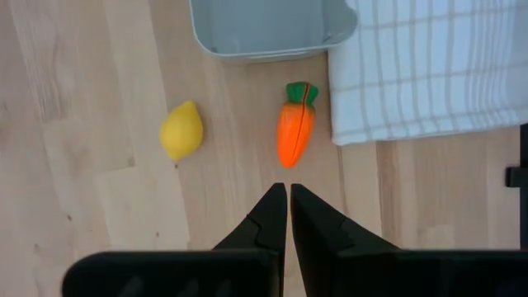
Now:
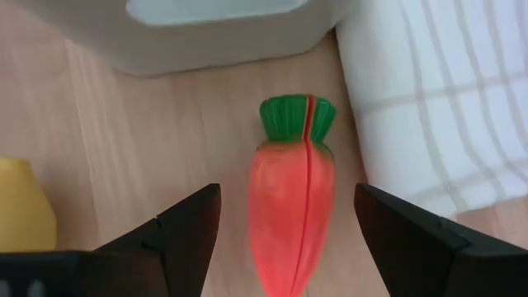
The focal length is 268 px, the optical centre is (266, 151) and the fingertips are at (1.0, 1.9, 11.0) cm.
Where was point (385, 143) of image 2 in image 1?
[340, 107]
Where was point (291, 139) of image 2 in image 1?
[298, 102]
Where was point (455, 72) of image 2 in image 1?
[385, 74]
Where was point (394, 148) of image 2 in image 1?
[344, 109]
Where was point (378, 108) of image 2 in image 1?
[339, 91]
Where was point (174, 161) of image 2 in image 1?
[246, 105]
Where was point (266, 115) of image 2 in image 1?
[288, 91]
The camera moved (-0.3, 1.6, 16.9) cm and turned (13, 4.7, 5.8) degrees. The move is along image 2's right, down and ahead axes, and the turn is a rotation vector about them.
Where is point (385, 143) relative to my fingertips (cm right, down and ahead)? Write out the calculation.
In image 1: (340, 107)
Lens distortion: small
Corrected for the turn = (340, 107) rotated by (-13, -4.7, -5.8) degrees = (314, 162)
Parallax in x = 314 − 385 = -71 px
Pixels from centre = 314 − 266 = 48 px
Depth = (focal length × move right − pixels from centre × move ahead) ÷ parallax = (268 × (-0.3) − 48 × 16.9) ÷ (-71) = (-80.4 − 811.2) ÷ (-71) = -891.6 ÷ (-71) = 12.6 cm
Right of the camera = (x − centre x) × depth ÷ focal length = (385 − 266) × 12.6 ÷ 268 = 5.6 cm
Down from the camera = (y − centre y) × depth ÷ focal length = (143 − 151) × 12.6 ÷ 268 = -0.4 cm
Offset = (right, down, depth) − fingertips = (5.6, -0.4, 12.6) − (1.0, 1.9, 11.0) = (4.6, -2.3, 1.6) cm
Between the fingers? no
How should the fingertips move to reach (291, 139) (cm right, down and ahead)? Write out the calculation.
In image 1: (298, 102)
Lens distortion: small
Corrected for the turn = (298, 102) rotated by (-13, -4.7, -5.8) degrees = (274, 162)
Parallax in y = 162 − 139 = 23 px
Pixels from centre = 162 − 151 = 11 px
Depth = (focal length × move down − pixels from centre × move ahead) ÷ parallax = (268 × 1.6 − 11 × 16.9) ÷ 23 = (428.8 − 185.9) ÷ 23 = 242.9 ÷ 23 = 10.6 cm
Right of the camera = (x − centre x) × depth ÷ focal length = (291 − 266) × 10.6 ÷ 268 = 1.0 cm
Down from the camera = (y − centre y) × depth ÷ focal length = (139 − 151) × 10.6 ÷ 268 = -0.5 cm
Offset = (right, down, depth) − fingertips = (1.0, -0.5, 10.6) − (1.0, 1.9, 11.0) = (0.0, -2.4, -0.4) cm
Between the fingers? no
